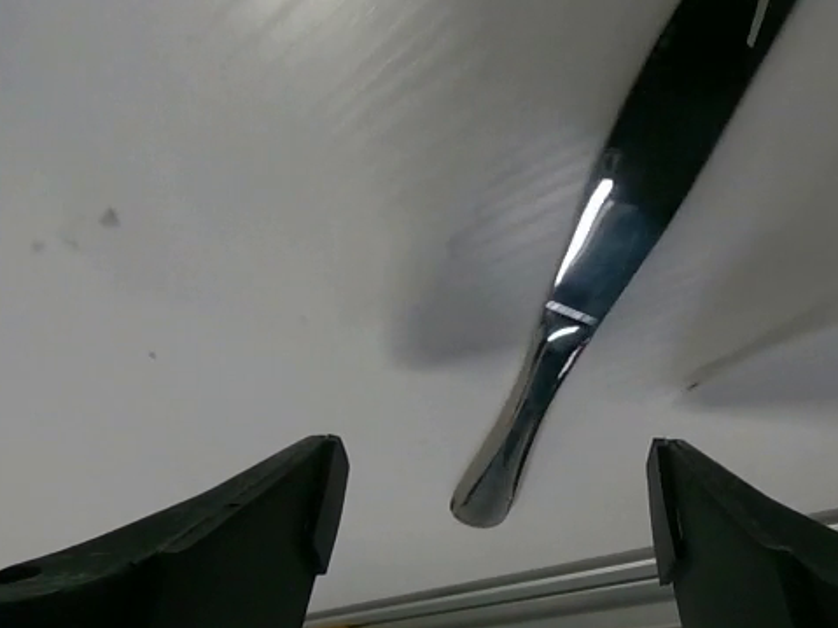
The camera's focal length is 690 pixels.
Which direction, left or right, aligns the end effector with the knife located at column 725, row 25?
=> Right.
What forward distance along the approach axis separates the fingertips from the knife located at column 725, row 25?
=> 0.7 inches.
